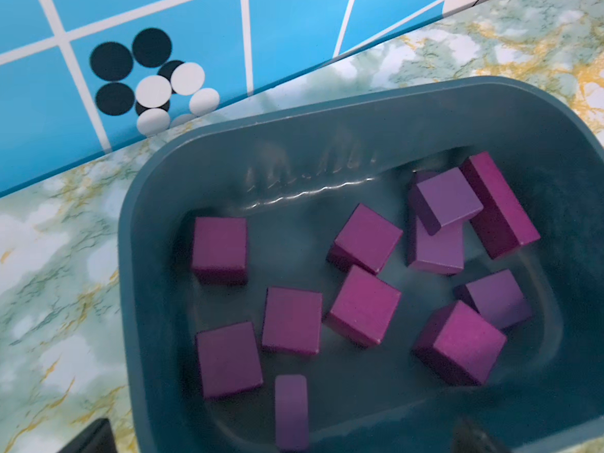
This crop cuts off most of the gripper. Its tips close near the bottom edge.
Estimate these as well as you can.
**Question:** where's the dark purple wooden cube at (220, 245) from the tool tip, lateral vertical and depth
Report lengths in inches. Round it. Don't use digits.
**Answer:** left: one inch / up: zero inches / forward: four inches

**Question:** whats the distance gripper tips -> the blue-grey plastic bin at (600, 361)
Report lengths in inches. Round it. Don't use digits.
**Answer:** seven inches

